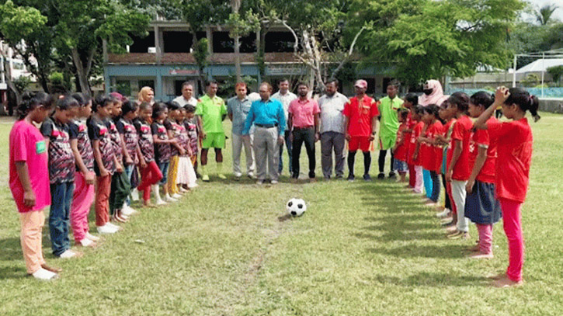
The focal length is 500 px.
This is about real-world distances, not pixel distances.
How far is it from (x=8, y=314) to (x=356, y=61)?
35997 millimetres

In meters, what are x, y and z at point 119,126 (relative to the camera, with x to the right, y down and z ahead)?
(-2.01, -0.40, 6.22)

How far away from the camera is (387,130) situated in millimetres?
9055

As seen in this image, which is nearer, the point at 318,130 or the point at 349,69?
the point at 318,130

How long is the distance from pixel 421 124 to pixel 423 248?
2.87 metres

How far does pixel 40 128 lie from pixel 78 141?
557 mm

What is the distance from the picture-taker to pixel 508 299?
12.3 feet

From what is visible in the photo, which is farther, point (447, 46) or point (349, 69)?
point (349, 69)

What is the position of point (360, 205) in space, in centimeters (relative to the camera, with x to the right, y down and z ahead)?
(113, 68, 714)

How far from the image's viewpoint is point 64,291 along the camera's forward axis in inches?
159

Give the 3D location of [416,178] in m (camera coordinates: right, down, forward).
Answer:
(2.15, 0.32, 7.96)

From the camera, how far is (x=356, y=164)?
1114 centimetres

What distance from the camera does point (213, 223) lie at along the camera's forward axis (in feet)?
20.6

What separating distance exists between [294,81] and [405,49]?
9.37 metres

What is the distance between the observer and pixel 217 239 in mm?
5484

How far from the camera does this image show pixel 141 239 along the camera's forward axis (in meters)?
5.56

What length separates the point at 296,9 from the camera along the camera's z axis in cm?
3017

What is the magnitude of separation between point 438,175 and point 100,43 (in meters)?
35.1

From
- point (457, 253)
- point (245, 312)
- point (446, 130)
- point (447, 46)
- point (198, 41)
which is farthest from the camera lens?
point (198, 41)

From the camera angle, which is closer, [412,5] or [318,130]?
[318,130]

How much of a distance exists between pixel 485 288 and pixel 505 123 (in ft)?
4.32

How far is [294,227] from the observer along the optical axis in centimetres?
602

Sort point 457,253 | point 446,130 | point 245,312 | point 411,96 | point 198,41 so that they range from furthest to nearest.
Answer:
point 198,41
point 411,96
point 446,130
point 457,253
point 245,312
